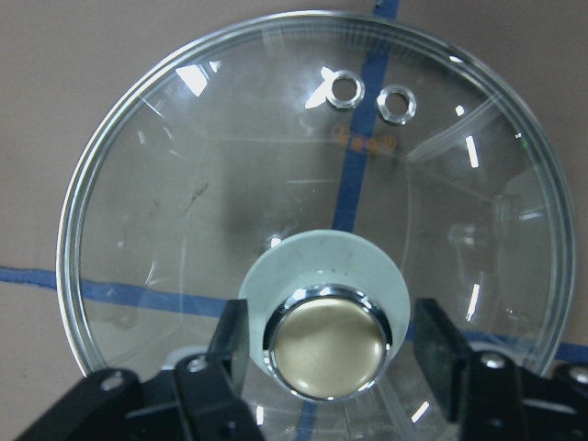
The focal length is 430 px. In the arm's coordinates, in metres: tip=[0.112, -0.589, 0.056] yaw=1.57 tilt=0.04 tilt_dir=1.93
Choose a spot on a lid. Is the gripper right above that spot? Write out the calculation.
Lid: pixel (287, 124)
Where the gripper would land: (332, 323)
Error right in the picture ≈ -0.016 m
Error up in the picture ≈ 0.073 m
Picture right, in the arm's axes = (cos(yaw), sin(yaw)) = (cos(1.57), sin(1.57)) = (0.001, 1.000)
Picture up, in the arm's axes = (-sin(yaw), cos(yaw)) = (-1.000, 0.001)
Move = error right * picture right + error up * picture up = -0.016 * (0.001, 1.000) + 0.073 * (-1.000, 0.001) = (-0.073, -0.016) m
Goal = tip + move = (0.112, -0.589) + (-0.073, -0.016) = (0.039, -0.605) m
Length of the move = sqrt((-0.073)^2 + (-0.016)^2) = 0.075 m
Lined up (within 0.02 m)? 0.075 >= 0.02, so no
